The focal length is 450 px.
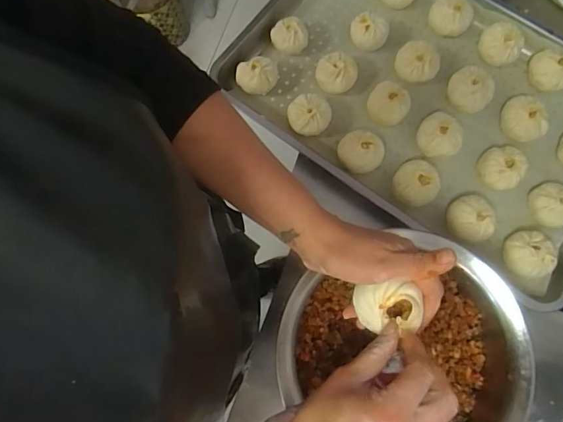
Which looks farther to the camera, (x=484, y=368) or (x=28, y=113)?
(x=484, y=368)

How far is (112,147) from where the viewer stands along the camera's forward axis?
9.42 inches

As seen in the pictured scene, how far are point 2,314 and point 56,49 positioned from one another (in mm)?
119

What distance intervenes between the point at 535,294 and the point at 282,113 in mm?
443

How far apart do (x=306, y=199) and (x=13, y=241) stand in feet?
0.758

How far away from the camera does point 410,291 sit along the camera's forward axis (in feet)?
1.261

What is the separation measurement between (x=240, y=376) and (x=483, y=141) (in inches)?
19.28

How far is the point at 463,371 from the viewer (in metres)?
0.537

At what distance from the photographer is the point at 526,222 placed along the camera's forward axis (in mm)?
632

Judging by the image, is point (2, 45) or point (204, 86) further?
point (204, 86)

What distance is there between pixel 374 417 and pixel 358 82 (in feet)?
1.744

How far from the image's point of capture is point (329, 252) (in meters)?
0.378

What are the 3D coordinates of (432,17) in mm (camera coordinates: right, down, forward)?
(245, -314, 699)

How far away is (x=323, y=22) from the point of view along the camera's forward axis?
0.730 metres

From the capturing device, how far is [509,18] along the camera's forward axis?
681 millimetres

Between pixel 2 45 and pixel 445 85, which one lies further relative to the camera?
pixel 445 85

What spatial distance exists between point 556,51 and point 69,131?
2.331 ft

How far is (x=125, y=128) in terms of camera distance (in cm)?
24.7

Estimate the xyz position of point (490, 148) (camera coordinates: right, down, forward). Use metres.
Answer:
(0.304, -0.091, 0.637)

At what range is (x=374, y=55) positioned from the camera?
0.704m

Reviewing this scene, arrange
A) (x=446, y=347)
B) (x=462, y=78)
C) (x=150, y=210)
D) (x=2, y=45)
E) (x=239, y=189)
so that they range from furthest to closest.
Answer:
(x=462, y=78)
(x=446, y=347)
(x=239, y=189)
(x=150, y=210)
(x=2, y=45)

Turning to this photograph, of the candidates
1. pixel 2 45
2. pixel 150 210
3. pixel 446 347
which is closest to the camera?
pixel 2 45

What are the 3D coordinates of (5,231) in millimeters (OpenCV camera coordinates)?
(-116, 8, 197)
